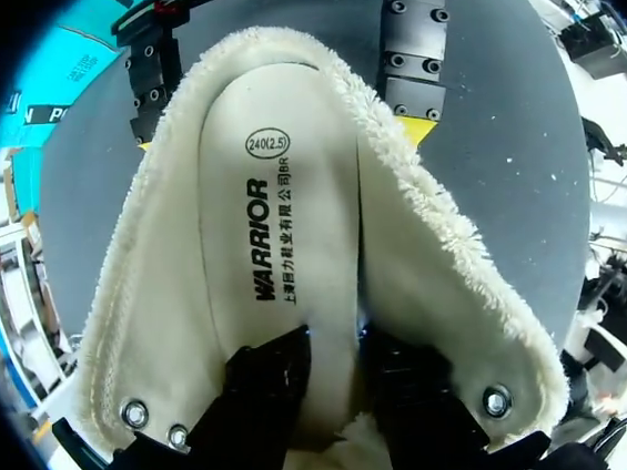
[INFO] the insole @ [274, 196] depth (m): 0.087
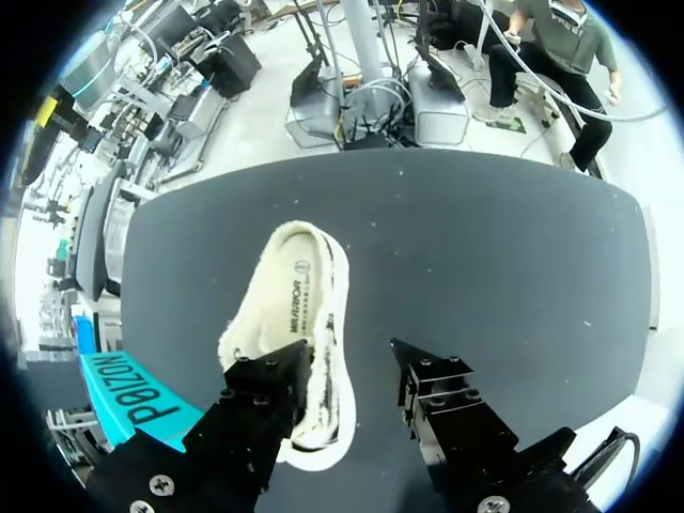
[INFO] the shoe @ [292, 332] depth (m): 0.196
